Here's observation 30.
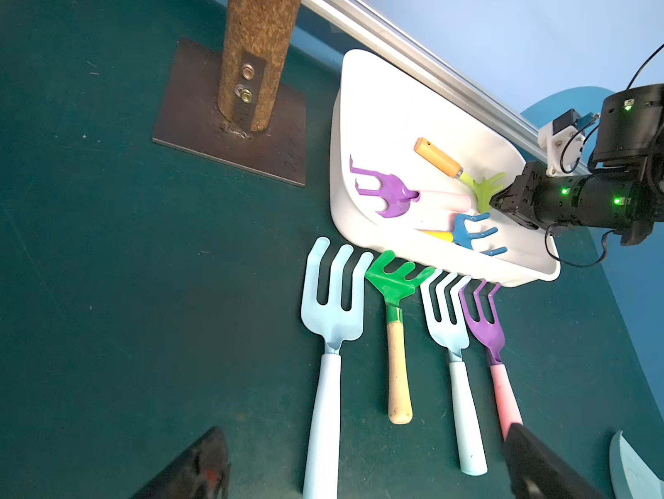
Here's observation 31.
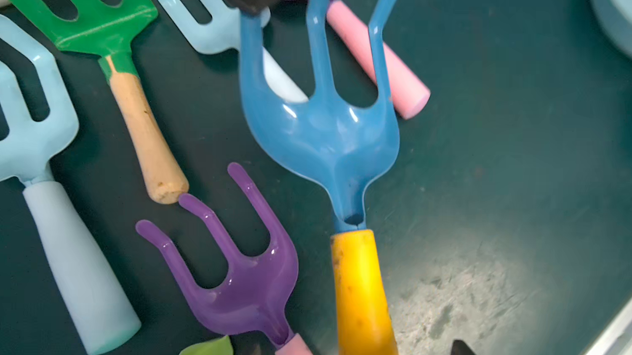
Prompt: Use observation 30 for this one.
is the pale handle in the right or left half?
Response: right

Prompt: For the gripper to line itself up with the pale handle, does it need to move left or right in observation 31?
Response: left

